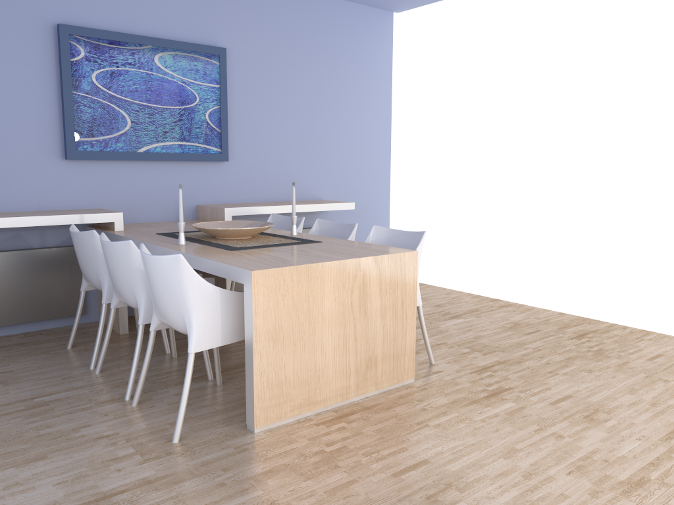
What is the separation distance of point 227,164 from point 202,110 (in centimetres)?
49

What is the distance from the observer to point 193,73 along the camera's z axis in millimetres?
4546

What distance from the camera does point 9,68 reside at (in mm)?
3819

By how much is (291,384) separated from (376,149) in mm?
3723

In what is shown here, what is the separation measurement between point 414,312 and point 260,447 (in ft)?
3.67

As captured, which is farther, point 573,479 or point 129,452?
point 129,452

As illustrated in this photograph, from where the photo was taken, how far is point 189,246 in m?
3.16

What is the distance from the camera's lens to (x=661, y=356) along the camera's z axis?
11.8 ft

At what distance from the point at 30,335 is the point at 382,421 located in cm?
266

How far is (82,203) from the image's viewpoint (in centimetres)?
420

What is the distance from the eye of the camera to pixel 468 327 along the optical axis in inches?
168

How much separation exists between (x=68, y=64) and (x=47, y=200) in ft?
3.10

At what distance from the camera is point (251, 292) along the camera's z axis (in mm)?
2450

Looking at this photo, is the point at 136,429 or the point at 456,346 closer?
the point at 136,429

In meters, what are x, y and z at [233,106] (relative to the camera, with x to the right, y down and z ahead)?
(-0.86, -1.22, 4.87)

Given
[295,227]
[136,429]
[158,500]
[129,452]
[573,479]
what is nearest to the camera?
[158,500]

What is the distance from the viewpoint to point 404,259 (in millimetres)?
3001

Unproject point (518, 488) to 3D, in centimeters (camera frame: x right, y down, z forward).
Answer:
(66, 85, 211)

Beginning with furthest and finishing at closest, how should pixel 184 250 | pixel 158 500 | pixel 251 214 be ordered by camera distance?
pixel 251 214
pixel 184 250
pixel 158 500

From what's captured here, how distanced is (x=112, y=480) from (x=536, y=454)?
1.65 meters

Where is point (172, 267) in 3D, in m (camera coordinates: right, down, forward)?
(-0.69, 0.06, 2.44)

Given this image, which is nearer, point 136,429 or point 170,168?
point 136,429

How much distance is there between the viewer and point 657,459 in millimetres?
2326
